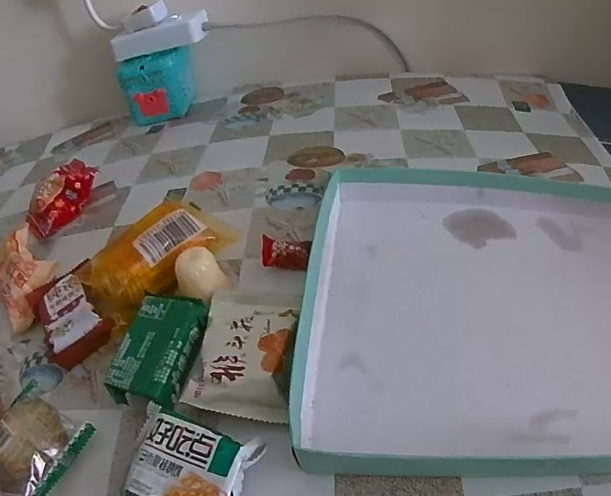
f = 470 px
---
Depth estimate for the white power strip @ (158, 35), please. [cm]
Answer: ~49.2 centimetres
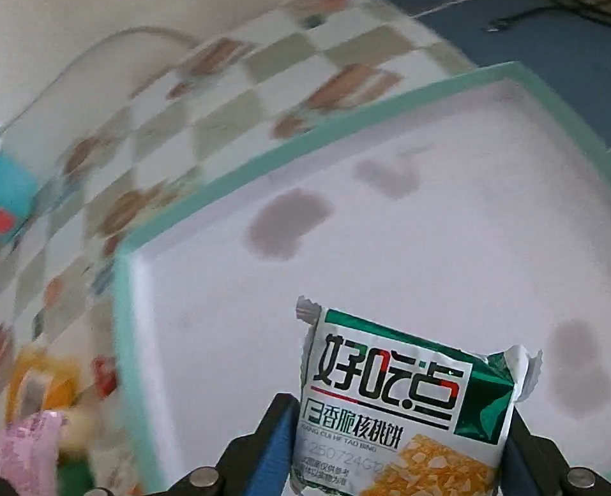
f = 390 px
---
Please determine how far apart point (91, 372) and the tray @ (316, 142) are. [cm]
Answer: ~22.7 centimetres
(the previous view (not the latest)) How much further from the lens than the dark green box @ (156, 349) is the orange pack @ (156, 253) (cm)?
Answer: ~4.6 centimetres
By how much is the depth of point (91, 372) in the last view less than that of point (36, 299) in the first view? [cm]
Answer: 6.9 centimetres
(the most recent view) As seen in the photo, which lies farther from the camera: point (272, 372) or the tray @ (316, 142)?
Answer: the tray @ (316, 142)
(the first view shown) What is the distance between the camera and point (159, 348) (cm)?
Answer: ~26.7 centimetres
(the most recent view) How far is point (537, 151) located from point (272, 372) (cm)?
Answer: ~20.1 centimetres
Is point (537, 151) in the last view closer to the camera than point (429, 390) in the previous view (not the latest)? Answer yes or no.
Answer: yes
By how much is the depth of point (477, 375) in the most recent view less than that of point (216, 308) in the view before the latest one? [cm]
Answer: 20.9 centimetres
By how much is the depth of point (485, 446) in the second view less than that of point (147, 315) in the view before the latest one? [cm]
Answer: 20.4 centimetres
